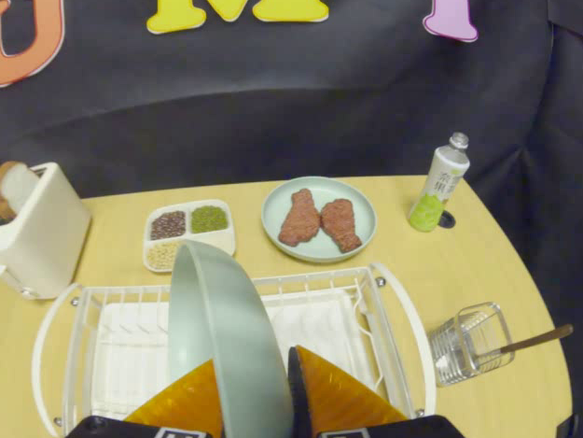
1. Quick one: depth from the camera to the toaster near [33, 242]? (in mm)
317 millimetres
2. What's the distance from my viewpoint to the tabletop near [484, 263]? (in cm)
49.7 centimetres
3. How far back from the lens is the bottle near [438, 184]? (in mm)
468 millimetres
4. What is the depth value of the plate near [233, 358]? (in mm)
85 millimetres
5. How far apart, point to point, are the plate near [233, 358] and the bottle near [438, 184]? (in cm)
48.4 centimetres
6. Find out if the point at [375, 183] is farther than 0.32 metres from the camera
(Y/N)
Y
